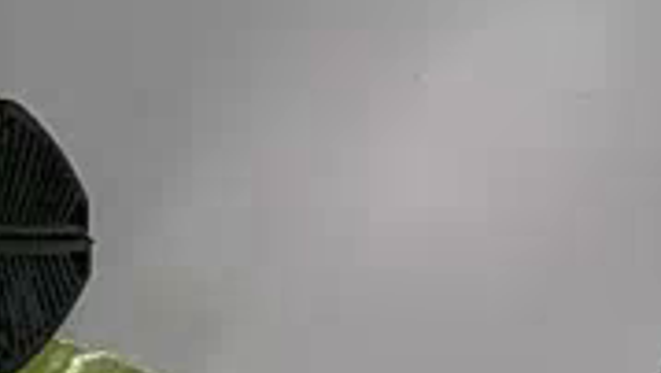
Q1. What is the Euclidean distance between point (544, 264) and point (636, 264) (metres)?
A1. 0.062 metres

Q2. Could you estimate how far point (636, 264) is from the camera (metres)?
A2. 0.372 metres

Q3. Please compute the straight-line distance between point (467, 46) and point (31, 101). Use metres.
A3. 0.160 metres

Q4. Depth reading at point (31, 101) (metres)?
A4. 0.224 metres

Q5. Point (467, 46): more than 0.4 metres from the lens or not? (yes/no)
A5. no

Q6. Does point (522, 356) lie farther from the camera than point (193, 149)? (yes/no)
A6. yes

